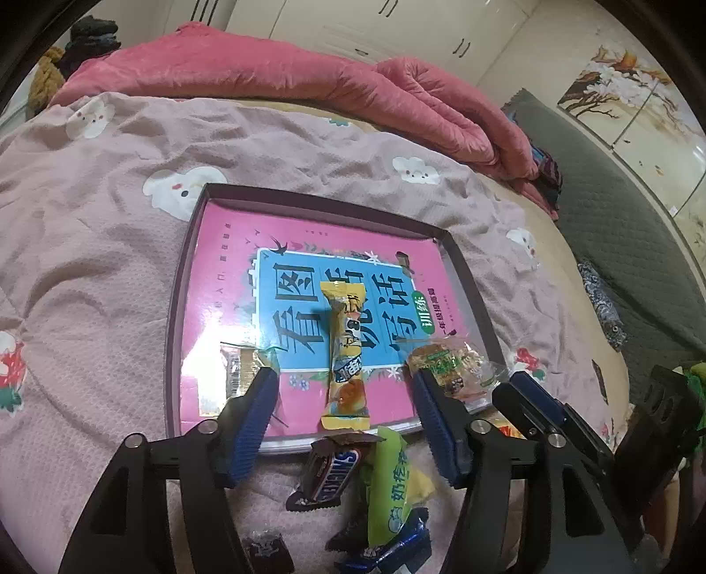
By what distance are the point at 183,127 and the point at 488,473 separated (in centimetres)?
41.5

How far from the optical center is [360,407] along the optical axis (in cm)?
18.0

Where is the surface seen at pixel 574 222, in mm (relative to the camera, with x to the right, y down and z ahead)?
(1253, -441, 1068)

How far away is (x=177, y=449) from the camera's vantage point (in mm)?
63

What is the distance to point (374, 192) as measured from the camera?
33.8 centimetres

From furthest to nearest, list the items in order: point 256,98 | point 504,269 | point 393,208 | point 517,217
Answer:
point 517,217 → point 256,98 → point 504,269 → point 393,208

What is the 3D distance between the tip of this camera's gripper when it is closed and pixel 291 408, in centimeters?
7.4

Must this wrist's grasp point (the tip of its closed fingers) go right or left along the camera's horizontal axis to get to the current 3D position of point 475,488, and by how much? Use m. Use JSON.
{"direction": "right", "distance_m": 0.032}

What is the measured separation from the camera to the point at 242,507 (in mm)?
127

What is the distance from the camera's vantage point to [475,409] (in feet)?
0.681

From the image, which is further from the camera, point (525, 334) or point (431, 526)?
point (525, 334)

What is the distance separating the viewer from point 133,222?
0.172 meters

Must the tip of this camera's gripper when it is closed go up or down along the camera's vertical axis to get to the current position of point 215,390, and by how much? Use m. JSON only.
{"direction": "down", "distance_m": 0.025}

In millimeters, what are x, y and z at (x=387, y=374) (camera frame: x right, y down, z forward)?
(34, 61, 225)

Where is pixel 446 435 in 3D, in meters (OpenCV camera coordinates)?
(0.032, 0.043, 0.076)

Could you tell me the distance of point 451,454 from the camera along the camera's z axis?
0.069m

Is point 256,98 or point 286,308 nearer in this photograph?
point 286,308

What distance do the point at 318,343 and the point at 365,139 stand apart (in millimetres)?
392

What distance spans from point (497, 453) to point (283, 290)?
200 millimetres

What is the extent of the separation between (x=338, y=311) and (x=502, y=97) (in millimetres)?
2783

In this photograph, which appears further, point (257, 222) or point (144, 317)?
point (257, 222)

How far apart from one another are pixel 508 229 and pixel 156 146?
2.032ft

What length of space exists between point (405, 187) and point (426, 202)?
3.9cm

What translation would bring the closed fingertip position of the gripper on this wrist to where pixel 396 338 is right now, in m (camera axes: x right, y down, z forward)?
(0.045, -0.001, 0.117)

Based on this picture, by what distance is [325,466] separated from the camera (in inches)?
4.88

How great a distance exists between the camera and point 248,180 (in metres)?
0.274

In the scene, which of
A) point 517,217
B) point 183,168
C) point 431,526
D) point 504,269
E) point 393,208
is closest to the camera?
point 431,526
